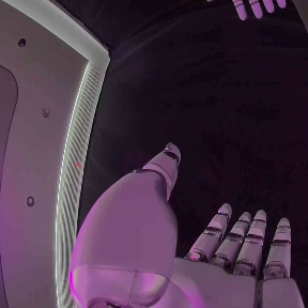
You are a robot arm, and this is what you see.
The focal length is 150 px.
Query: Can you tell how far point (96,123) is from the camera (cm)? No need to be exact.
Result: I'd estimate 130 centimetres.
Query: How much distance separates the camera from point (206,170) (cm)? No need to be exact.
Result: It's 55 centimetres away.
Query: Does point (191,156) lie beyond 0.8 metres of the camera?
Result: no
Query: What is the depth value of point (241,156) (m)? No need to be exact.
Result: Somewhere near 0.47 metres.
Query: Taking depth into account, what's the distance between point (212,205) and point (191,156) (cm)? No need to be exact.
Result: I'd say 19 centimetres.
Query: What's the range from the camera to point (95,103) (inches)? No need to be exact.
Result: Estimated at 55 inches.
